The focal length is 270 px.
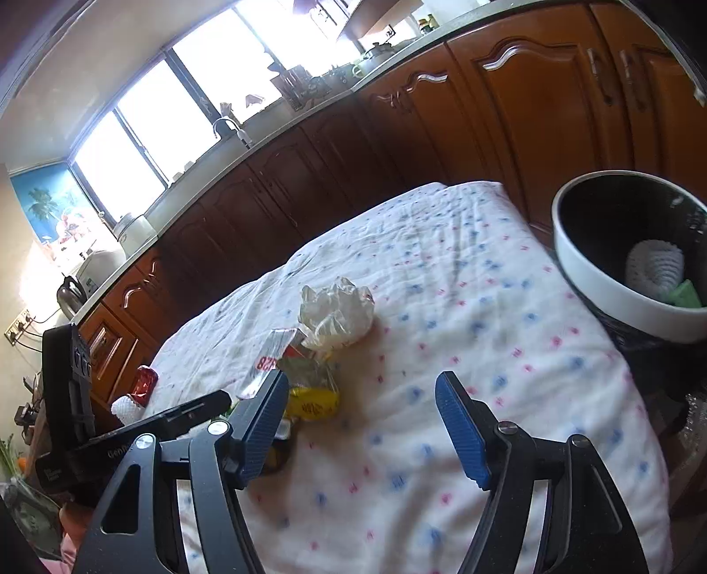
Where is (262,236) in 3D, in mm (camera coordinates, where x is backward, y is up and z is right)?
(-1503, 393, -567)

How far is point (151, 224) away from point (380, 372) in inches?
93.98

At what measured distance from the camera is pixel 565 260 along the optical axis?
0.163m

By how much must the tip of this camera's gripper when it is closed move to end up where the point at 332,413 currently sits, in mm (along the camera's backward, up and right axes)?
(-74, -51, -22)

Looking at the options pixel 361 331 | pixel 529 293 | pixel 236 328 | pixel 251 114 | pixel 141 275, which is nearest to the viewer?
pixel 529 293

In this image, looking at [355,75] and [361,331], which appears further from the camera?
[355,75]

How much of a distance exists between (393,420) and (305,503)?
0.300 ft

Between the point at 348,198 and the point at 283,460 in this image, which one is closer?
the point at 283,460

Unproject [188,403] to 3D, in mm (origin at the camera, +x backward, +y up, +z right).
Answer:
(-158, -72, -122)

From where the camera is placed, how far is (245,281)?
160.4 cm

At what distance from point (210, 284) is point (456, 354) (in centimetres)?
170.2

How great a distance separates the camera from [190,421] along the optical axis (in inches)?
5.96

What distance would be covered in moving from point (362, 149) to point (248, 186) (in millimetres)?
677

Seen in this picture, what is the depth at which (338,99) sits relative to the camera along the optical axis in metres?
1.195

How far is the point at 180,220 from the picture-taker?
4.246 feet

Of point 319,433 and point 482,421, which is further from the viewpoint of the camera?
point 319,433

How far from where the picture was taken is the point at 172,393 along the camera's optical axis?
390 mm

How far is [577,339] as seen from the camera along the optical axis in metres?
0.133

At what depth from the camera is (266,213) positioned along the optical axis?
4.736 ft

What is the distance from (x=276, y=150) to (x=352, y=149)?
0.429 meters

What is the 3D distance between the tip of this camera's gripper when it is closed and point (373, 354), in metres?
0.100

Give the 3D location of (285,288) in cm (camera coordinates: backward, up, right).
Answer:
(-41.0, 2.4, -11.3)

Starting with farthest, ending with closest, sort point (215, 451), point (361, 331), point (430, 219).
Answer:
point (430, 219)
point (361, 331)
point (215, 451)

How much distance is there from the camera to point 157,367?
1.756 ft

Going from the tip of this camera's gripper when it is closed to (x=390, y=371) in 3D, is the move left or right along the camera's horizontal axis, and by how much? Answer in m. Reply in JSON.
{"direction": "right", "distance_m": 0.023}

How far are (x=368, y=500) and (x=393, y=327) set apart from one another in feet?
0.471

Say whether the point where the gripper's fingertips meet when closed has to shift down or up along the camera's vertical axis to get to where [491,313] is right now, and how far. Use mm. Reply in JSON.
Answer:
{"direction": "up", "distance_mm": 29}
